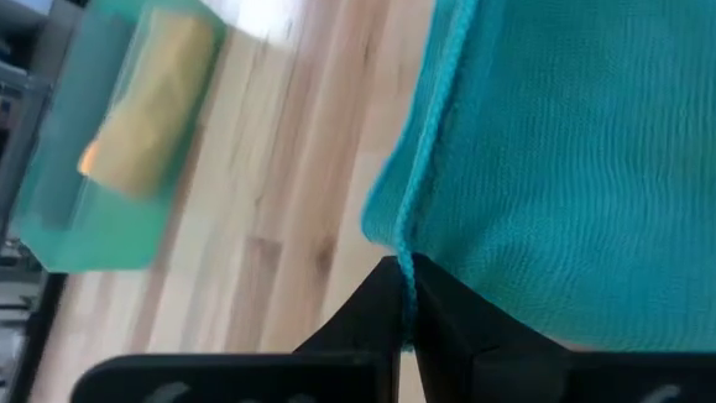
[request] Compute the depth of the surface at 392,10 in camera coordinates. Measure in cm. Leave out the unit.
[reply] 23.2
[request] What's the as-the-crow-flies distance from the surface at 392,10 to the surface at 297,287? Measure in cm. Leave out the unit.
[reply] 16.9
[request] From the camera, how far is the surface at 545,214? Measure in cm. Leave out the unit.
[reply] 13.5
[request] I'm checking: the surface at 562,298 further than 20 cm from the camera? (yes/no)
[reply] No.
